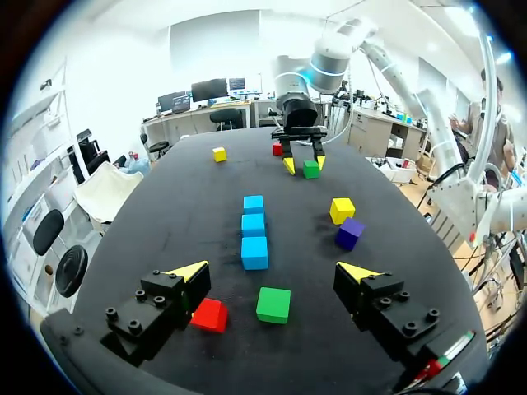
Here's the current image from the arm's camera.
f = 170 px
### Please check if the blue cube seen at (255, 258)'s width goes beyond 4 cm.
nope

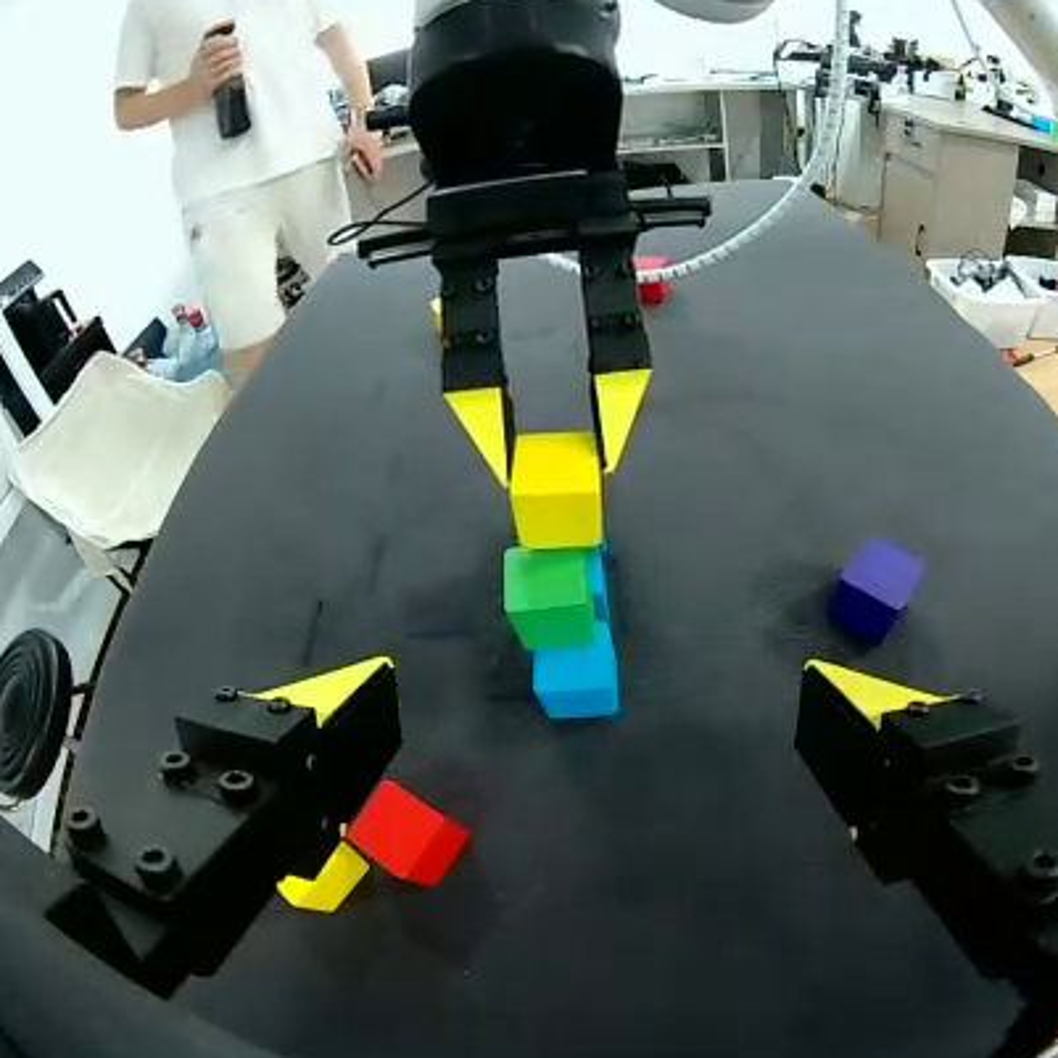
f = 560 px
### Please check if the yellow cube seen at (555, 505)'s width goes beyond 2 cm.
yep

